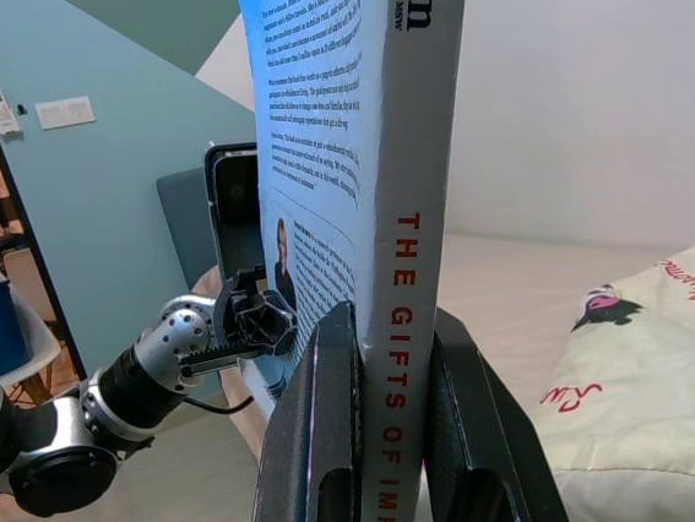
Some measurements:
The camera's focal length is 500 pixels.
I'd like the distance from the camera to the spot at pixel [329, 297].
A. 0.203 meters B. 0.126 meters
B
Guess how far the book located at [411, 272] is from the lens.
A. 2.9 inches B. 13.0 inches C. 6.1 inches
A
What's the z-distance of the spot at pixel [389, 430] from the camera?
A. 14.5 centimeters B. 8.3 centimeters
B
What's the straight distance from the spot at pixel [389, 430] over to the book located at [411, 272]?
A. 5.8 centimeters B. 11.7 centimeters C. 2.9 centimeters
C
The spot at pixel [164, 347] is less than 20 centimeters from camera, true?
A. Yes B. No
B
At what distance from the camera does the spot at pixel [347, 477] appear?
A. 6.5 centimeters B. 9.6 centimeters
A
